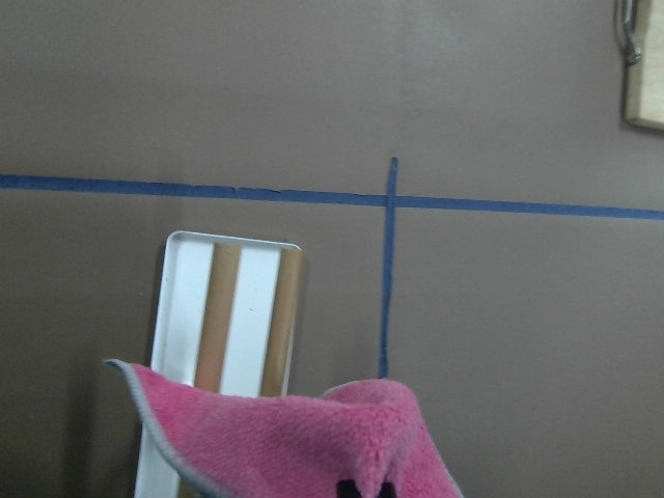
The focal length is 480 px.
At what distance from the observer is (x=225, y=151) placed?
385 millimetres

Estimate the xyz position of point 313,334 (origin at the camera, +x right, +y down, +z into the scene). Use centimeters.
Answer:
(-1.6, 7.1, 41.3)

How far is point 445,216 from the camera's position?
17.42 inches

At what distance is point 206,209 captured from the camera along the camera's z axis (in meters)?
0.383

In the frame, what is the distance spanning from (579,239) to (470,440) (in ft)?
0.744

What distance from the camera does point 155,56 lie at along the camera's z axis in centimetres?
36.7

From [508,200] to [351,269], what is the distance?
0.558 feet

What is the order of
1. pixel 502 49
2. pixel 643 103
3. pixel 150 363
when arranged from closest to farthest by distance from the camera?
pixel 150 363 < pixel 502 49 < pixel 643 103

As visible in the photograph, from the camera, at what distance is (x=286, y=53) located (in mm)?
395

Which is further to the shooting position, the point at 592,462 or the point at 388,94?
the point at 592,462

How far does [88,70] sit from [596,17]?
1.544 feet

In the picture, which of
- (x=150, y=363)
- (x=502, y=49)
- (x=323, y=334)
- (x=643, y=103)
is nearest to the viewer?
(x=150, y=363)

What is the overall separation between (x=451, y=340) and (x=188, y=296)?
24.0 centimetres

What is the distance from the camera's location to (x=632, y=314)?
509 millimetres

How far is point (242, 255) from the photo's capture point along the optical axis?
15.41 inches

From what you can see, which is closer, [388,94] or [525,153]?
[388,94]

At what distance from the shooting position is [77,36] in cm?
35.2

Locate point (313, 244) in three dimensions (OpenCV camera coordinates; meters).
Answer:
(-0.016, -0.006, 0.409)

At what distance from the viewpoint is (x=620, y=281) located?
0.503 meters

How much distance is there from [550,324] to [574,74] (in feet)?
0.815

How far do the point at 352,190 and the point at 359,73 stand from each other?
0.329 ft

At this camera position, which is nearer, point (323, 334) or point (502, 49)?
point (323, 334)

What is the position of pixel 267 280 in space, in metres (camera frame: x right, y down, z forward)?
(-0.054, 0.024, 0.398)
